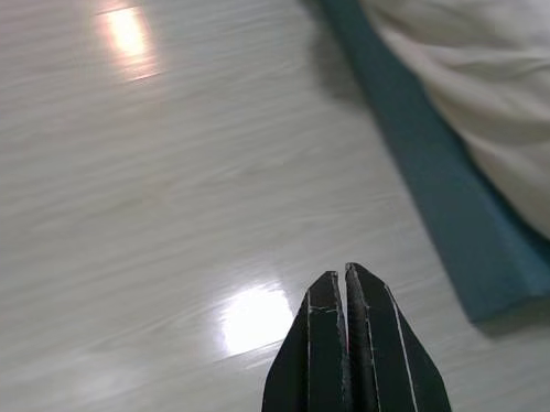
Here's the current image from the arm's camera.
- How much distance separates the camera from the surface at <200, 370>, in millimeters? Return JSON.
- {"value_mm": 725}
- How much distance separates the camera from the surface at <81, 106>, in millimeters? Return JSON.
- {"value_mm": 929}
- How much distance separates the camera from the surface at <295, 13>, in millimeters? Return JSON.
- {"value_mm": 1014}
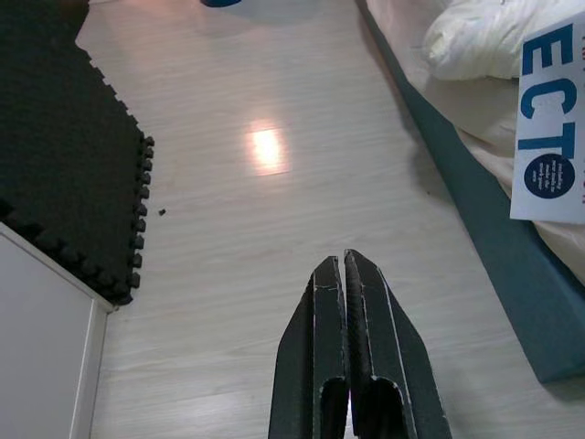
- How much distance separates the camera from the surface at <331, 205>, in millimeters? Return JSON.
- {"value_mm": 1020}
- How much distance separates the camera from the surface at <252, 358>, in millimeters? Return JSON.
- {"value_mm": 820}
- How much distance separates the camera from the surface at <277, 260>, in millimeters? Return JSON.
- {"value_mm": 945}
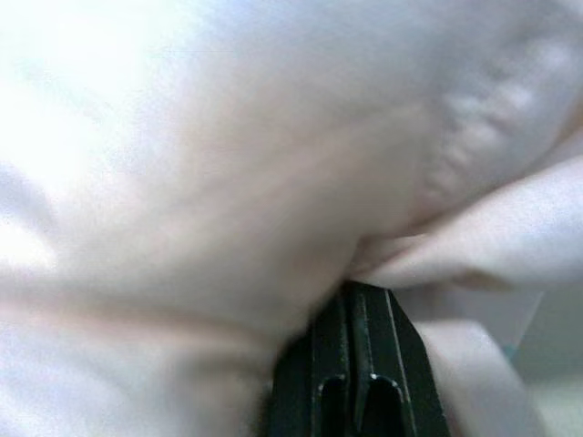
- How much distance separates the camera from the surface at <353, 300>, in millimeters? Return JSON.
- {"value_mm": 72}
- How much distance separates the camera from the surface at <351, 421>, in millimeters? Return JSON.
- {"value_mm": 66}
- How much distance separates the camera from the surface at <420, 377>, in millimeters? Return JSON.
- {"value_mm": 63}
